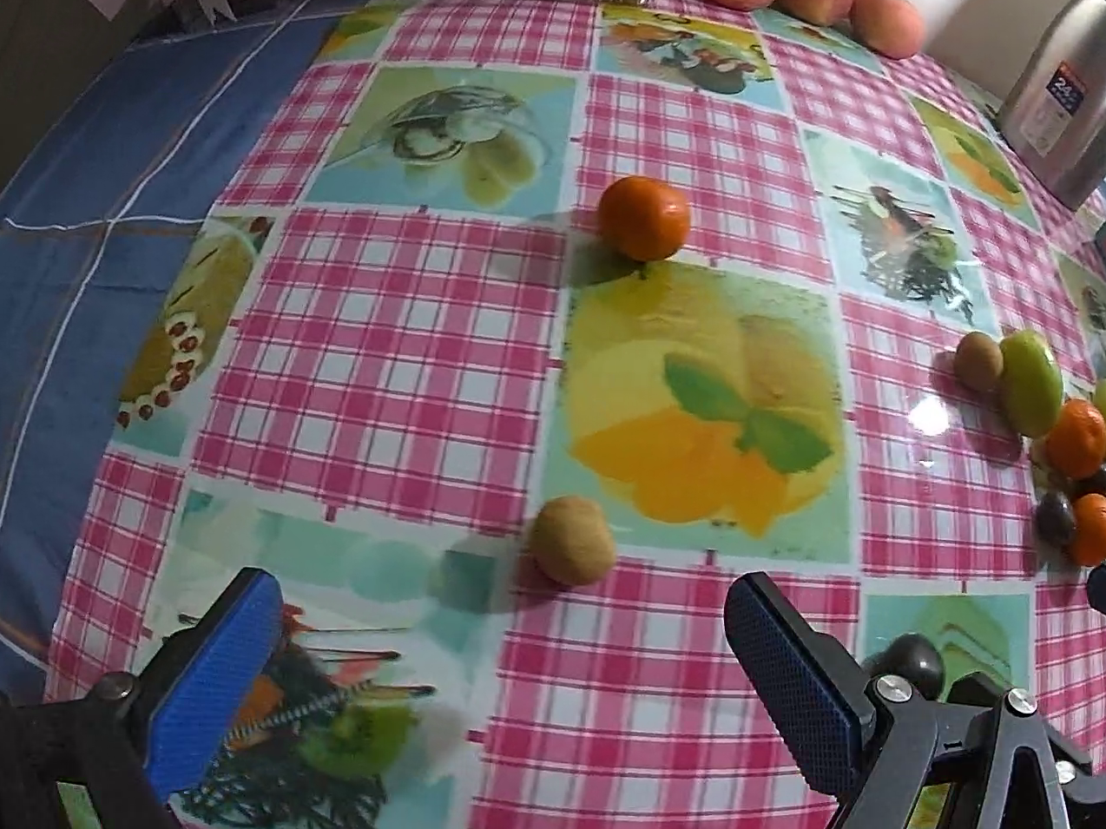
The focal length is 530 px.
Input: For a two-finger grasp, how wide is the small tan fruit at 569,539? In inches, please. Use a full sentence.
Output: For the small tan fruit at 569,539, the width is 0.9 in.
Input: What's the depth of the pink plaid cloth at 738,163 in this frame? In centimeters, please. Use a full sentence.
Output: The pink plaid cloth at 738,163 sits 22.4 cm from the camera.
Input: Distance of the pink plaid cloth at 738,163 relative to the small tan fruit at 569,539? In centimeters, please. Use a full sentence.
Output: Measured point to point, the small tan fruit at 569,539 and the pink plaid cloth at 738,163 are 20.5 cm apart.
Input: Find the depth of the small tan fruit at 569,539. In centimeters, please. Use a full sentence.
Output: From the lens, the small tan fruit at 569,539 is about 14.1 cm away.
